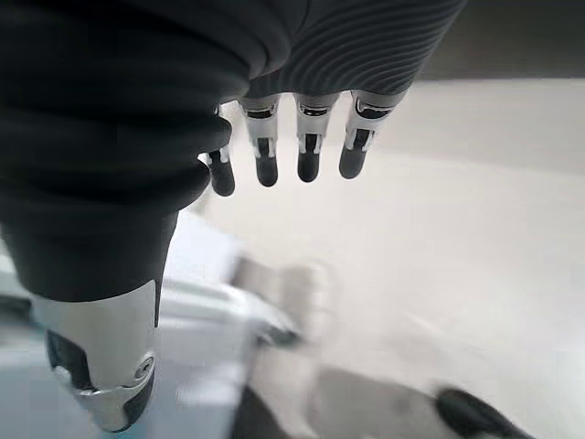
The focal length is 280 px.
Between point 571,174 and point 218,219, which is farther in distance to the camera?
point 218,219

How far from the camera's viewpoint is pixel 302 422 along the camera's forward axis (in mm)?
610

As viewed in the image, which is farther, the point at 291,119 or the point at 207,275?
the point at 291,119

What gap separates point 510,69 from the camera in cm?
58.5

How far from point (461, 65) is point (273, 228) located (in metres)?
0.588

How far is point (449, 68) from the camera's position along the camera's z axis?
2.147ft

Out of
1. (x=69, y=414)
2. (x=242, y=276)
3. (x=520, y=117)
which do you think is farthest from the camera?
(x=242, y=276)

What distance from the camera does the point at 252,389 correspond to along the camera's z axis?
68.3cm

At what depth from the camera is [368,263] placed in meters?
0.627

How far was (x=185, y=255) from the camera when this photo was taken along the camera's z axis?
1.811ft

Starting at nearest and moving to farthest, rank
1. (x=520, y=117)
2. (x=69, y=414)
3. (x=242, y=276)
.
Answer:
(x=69, y=414), (x=520, y=117), (x=242, y=276)

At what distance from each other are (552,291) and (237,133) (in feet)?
2.976

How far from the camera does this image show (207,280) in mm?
610

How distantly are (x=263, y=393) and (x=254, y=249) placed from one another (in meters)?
0.351

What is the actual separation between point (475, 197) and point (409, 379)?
37.3 centimetres

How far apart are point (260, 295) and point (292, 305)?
0.329ft

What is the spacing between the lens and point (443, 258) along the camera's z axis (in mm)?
555

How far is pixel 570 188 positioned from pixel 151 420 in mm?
825

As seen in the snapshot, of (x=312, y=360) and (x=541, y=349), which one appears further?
(x=312, y=360)

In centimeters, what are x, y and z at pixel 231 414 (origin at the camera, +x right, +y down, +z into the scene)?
(-13.7, 46.0, 67.4)

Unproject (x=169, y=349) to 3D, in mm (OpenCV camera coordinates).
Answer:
(-209, 224, 494)

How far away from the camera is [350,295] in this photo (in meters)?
0.629

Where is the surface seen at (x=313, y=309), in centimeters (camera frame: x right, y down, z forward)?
(5.8, 20.6, 66.2)
